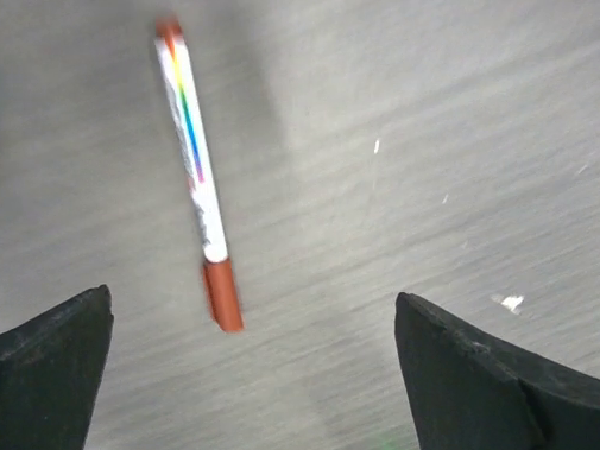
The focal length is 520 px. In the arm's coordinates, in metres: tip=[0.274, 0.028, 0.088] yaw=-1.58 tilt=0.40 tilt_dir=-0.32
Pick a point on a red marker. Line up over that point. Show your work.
Red marker: pixel (194, 164)
Spot straight below the gripper: (229, 187)
Error right in the picture ~ -0.015 m
Error up in the picture ~ 0.013 m
Picture right, in the arm's axes = (cos(yaw), sin(yaw)) = (cos(-1.58), sin(-1.58)) = (-0.009, -1.000)
Picture up, in the arm's axes = (-sin(yaw), cos(yaw)) = (1.000, -0.009)
Move = error right * picture right + error up * picture up = -0.015 * (-0.009, -1.000) + 0.013 * (1.000, -0.009) = (0.013, 0.015) m
New position = tip + move = (0.274, 0.028) + (0.013, 0.015) = (0.287, 0.043) m
Distance to move = sqrt(0.013**2 + 0.015**2) = 0.01985 m
Lined up already (within 0.02 m)? 0.01985 < 0.02, so yes
